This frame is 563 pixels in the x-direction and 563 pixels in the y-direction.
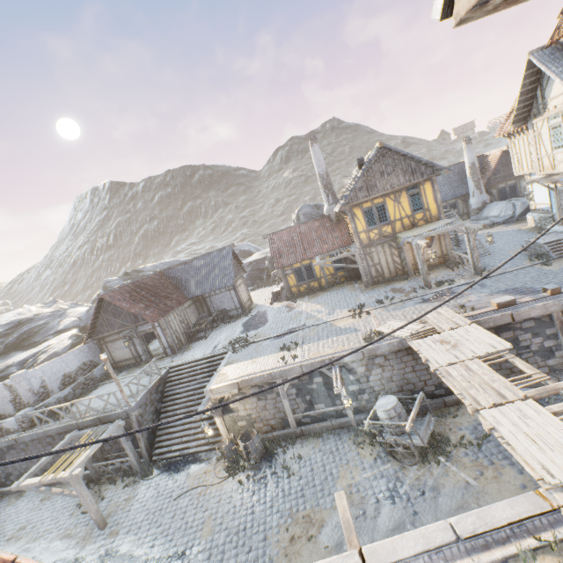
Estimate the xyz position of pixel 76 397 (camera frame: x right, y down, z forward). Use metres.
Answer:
(-13.80, 7.81, 19.00)

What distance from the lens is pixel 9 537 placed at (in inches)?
535

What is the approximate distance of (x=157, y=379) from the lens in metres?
17.3

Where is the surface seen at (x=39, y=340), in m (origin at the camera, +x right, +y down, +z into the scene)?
(-24.11, 5.91, 28.00)

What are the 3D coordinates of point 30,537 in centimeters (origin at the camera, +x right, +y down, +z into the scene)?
(-1170, 1191, 1312)

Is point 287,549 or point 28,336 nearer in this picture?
point 287,549

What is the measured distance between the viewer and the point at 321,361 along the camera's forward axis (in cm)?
1274

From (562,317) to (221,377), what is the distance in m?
15.1

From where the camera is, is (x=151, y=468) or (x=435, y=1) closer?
(x=435, y=1)

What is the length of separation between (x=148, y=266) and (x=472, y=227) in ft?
130

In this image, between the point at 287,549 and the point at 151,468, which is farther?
the point at 151,468

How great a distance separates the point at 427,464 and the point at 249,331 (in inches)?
509

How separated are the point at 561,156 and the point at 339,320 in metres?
14.0

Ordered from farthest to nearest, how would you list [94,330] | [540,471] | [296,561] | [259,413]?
[94,330], [259,413], [296,561], [540,471]

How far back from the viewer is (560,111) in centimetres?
1350

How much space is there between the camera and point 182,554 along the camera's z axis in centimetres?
992

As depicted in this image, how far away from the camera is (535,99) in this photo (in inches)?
596

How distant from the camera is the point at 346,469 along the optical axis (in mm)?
10914

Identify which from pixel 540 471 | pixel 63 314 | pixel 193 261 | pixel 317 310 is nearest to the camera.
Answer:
pixel 540 471

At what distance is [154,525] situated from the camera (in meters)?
11.4

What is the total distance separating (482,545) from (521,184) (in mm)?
32412

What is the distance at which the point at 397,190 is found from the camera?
18.6 meters

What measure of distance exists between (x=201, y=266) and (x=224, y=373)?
42.2 feet
